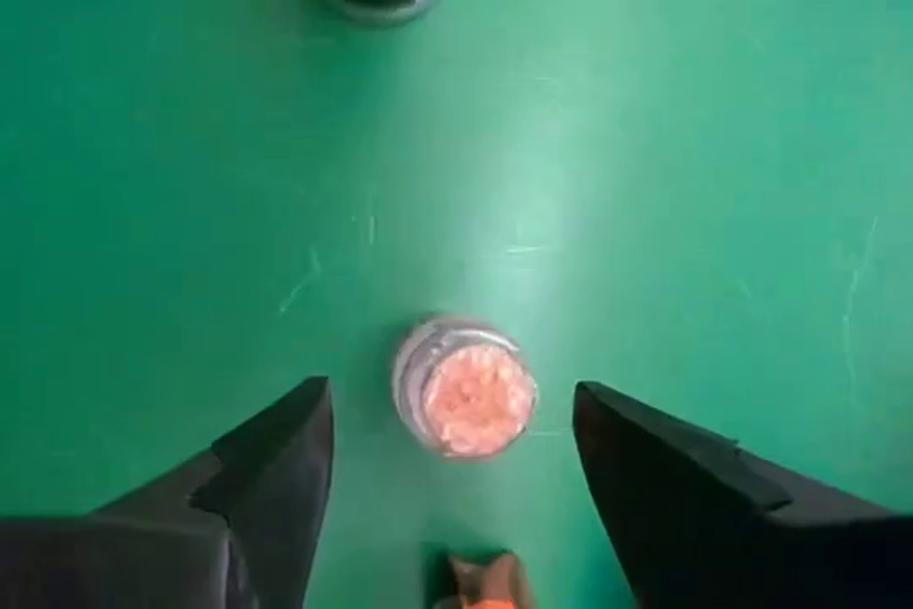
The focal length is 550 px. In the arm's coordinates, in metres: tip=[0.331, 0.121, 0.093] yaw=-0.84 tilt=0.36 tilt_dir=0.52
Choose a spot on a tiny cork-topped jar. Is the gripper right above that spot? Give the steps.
Tiny cork-topped jar: at (462, 388)
Going straight down, the gripper lands at: (430, 372)
Gap right in the picture: about 0.009 m
Gap up in the picture: about -0.005 m
Picture right, in the arm's axes = (cos(yaw), sin(yaw)) = (cos(-0.84), sin(-0.84)) = (0.667, -0.745)
Picture up, in the arm's axes = (-sin(yaw), cos(yaw)) = (0.745, 0.667)
Move = gap right * picture right + gap up * picture up = 0.009 * (0.667, -0.745) + (-0.005) * (0.745, 0.667) = (0.002, -0.010) m
New position = tip + move = (0.331, 0.121) + (0.002, -0.010) = (0.333, 0.111) m
Distance to move = sqrt(0.002^2 + (-0.010)^2) = 0.010 m
Lined up (within 0.02 m)? 0.010 < 0.02, so yes
